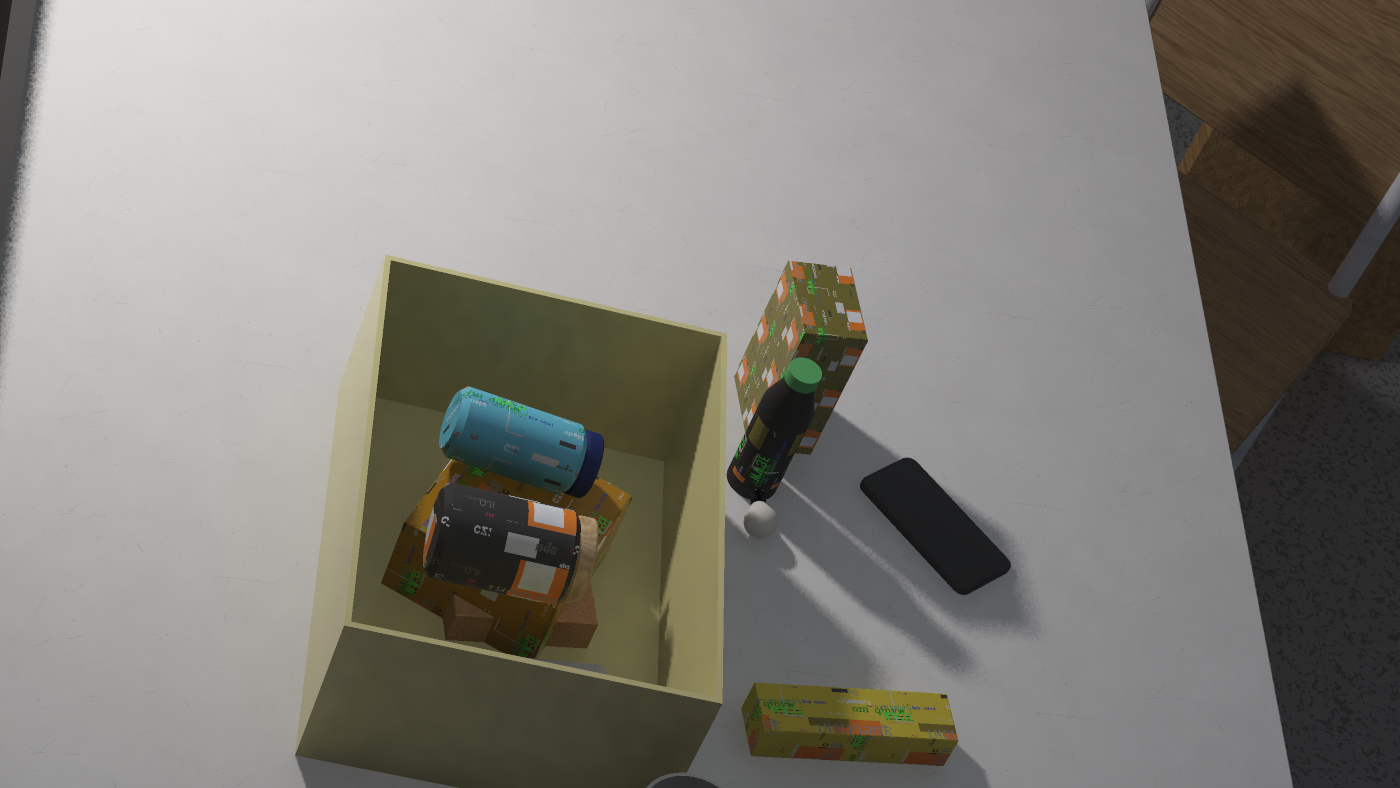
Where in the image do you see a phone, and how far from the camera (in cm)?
[935, 525], 306.2 cm

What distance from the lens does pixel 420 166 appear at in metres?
3.178

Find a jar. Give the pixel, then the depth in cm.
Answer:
(510,545), 269.4 cm

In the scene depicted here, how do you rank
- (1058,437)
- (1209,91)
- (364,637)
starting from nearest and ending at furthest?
(364,637)
(1058,437)
(1209,91)

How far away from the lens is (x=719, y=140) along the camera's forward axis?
3.332 meters

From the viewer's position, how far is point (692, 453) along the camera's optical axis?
2.912 m

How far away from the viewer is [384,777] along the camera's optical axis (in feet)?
8.860

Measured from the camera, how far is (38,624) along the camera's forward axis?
2.696 m

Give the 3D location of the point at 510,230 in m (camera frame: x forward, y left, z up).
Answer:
(3.158, 0.176, 0.152)

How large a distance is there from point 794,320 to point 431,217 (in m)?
0.378

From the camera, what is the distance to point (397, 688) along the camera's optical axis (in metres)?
2.624

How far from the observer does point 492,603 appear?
2785 millimetres

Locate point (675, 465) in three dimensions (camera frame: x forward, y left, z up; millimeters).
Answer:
(2968, 21, -62)

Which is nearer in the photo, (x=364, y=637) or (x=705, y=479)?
(x=364, y=637)

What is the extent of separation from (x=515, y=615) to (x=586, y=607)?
0.075m

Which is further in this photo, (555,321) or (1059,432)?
(1059,432)

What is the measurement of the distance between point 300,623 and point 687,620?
0.316 m

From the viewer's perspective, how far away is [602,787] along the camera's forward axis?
106.81 inches

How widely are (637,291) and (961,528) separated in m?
0.375
